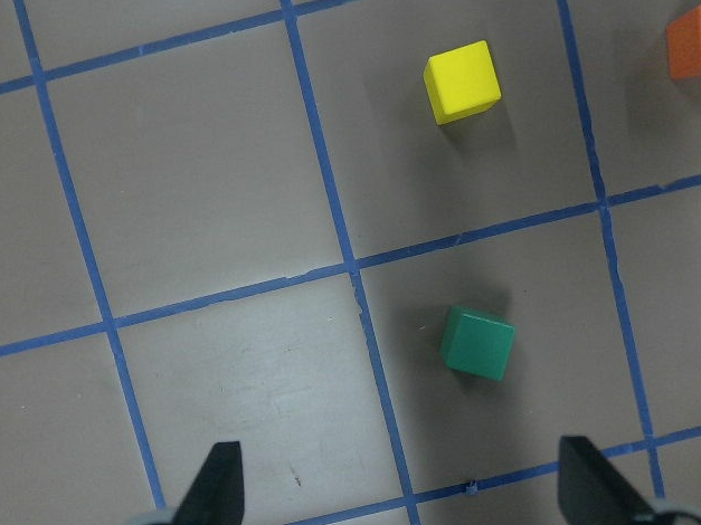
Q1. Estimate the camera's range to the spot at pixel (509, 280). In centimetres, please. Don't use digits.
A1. Forty-nine centimetres

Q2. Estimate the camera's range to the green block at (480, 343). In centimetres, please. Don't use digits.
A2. Forty-four centimetres

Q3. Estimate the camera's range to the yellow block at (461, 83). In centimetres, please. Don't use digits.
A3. Forty-three centimetres

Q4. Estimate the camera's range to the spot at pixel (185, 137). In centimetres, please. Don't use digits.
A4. Forty-eight centimetres

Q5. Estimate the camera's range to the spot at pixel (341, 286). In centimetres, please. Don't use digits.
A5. Fifty centimetres

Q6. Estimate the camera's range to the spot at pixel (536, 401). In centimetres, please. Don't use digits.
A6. Fifty-one centimetres

